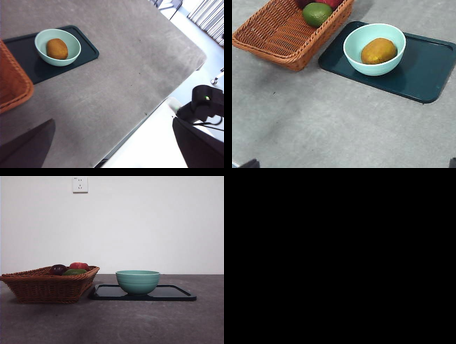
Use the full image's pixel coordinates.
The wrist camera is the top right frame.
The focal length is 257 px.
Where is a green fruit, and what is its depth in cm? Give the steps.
Pixel: (316, 13)
Opposite edges: (306, 23), (325, 3)
Size in the image = sqrt((325 - 306)**2 + (23 - 3)**2) = 28 px
Real size ~ 6.2 cm
Distance = focal length * real size / size in the image = 257 * 6.2 / 28 = 56.9 cm
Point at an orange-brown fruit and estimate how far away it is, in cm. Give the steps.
Pixel: (378, 51)
Opposite edges: (361, 60), (393, 44)
Size in the image = sqrt((393 - 361)**2 + (60 - 44)**2) = 36 px
Real size ~ 7.0 cm
Distance = focal length * real size / size in the image = 257 * 7.0 / 36 = 50.0 cm
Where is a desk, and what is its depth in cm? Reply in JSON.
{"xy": [367, 134], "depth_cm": 44.7}
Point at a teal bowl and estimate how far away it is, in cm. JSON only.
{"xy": [372, 69], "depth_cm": 48.0}
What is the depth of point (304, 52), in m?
0.515
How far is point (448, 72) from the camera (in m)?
0.496
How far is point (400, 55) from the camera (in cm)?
47.1
